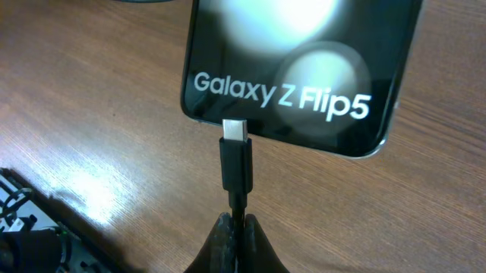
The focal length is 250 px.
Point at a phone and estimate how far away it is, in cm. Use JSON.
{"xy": [294, 68], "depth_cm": 7.8}
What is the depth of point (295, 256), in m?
0.276
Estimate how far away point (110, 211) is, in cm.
34.5
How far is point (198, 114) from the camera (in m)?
0.093
